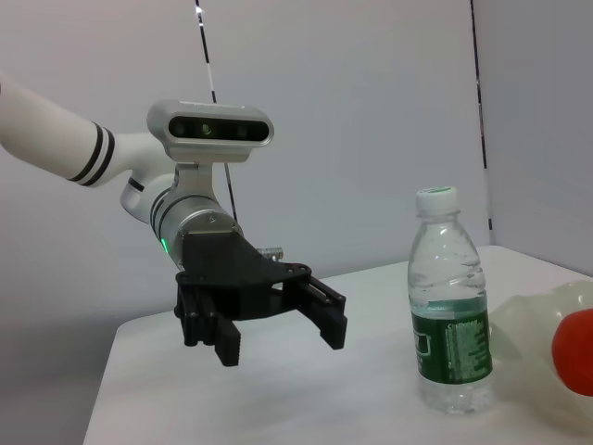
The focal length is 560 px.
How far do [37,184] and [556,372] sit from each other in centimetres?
66.8

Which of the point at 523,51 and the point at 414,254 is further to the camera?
the point at 523,51

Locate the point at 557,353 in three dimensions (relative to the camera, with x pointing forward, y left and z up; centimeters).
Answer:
(44.8, -20.2, -10.3)

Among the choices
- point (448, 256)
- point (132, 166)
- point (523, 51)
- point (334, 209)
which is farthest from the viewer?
point (334, 209)

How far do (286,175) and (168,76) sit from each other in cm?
22.0

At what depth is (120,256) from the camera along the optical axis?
0.808 m

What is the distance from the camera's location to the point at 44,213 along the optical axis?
2.554 ft

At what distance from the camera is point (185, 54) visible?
2.600 ft

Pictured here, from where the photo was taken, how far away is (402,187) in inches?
34.95

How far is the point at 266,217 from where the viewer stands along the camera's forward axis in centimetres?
85.9

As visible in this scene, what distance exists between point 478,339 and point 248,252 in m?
0.192

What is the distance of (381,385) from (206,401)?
166mm

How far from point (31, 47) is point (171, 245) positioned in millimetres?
491

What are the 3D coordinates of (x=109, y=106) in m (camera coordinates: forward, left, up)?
(0.788, 0.269, 0.164)

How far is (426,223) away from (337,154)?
1.431 feet

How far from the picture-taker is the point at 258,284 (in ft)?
1.184

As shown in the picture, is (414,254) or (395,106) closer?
(414,254)

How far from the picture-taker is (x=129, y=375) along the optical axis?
2.039 ft

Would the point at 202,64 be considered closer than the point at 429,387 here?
No

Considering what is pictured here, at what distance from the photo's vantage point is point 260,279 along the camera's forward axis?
0.364 m

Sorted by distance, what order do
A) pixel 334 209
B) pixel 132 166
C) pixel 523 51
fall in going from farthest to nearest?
pixel 334 209 → pixel 523 51 → pixel 132 166

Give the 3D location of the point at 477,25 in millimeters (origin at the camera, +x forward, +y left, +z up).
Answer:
(847, -262, 296)

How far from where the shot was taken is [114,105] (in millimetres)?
789
